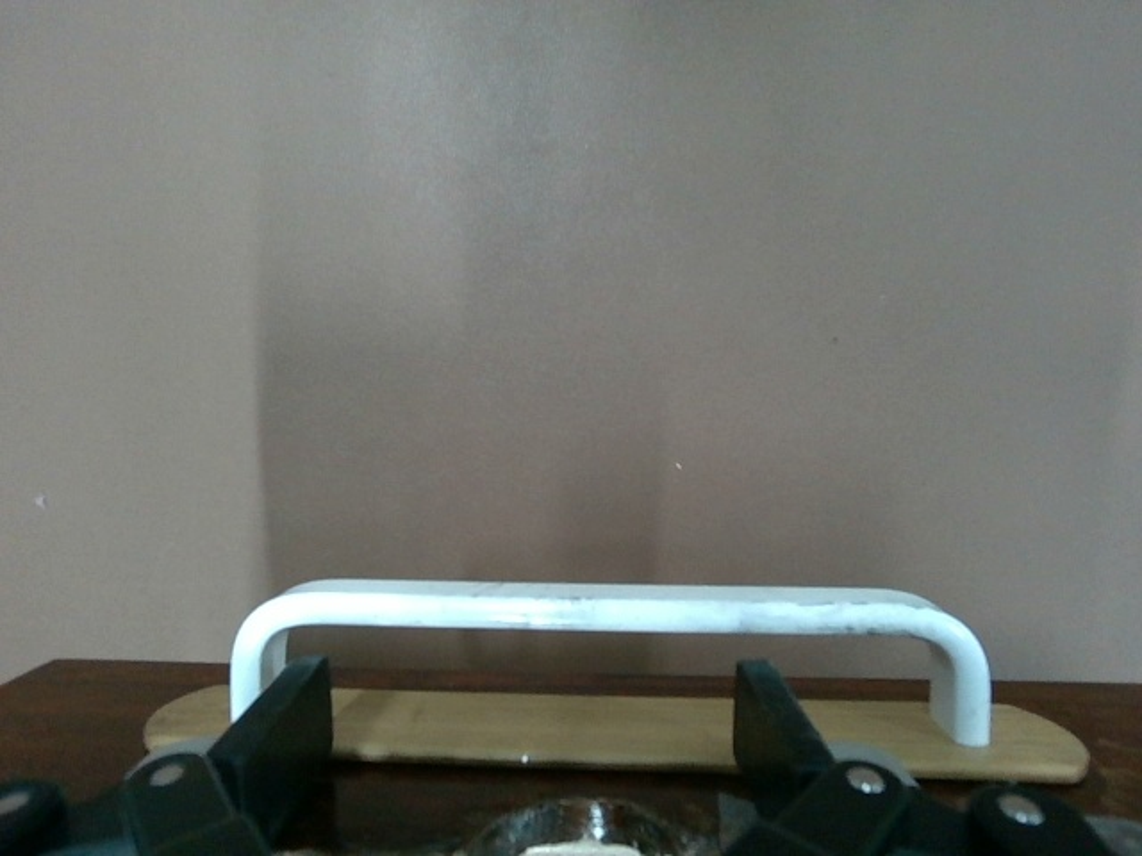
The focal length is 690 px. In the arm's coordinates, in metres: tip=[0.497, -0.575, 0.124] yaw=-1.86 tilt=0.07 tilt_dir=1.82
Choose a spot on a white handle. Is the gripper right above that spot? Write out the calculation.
White handle: at (607, 607)
Going straight down, the gripper lands at: (573, 539)
Offset right in the picture ≈ 0.018 m
Offset up in the picture ≈ 0.023 m, after correcting for the viewing angle (in raw pixels, the point is below the landing spot)
Picture right, in the arm's axes = (cos(yaw), sin(yaw)) = (cos(-1.86), sin(-1.86)) = (-0.285, -0.958)
Picture up, in the arm's axes = (-sin(yaw), cos(yaw)) = (0.958, -0.285)
Move = offset right · picture right + offset up · picture up = 0.018 · (-0.285, -0.958) + 0.023 · (0.958, -0.285) = (0.017, -0.024) m
Goal = tip + move = (0.497, -0.575) + (0.017, -0.024) = (0.514, -0.599) m
Distance to move = √(0.017² + (-0.024)²) = 0.029 m
Lined up (within 0.02 m)? 0.029 ≥ 0.02, so no
